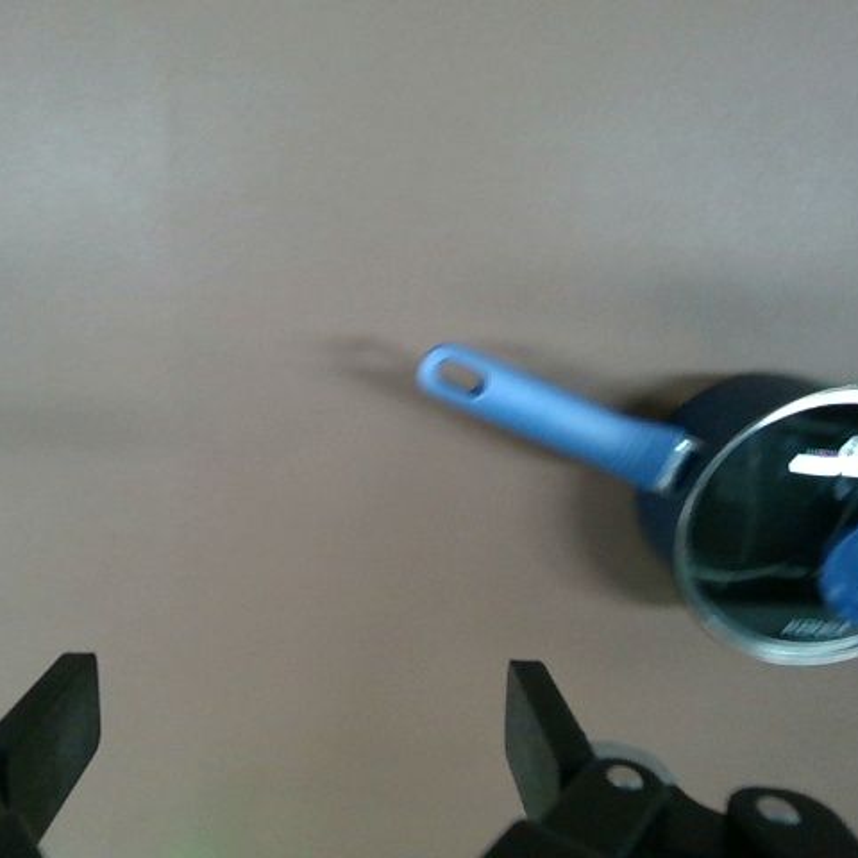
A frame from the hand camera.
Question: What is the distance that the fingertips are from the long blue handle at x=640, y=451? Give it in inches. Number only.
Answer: 11.4

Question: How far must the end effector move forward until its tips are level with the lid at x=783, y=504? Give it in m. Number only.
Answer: 0.245

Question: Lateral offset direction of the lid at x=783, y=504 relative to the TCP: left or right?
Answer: right

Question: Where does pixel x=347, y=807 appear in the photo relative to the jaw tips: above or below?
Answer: below

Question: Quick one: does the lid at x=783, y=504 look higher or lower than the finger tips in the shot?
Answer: higher

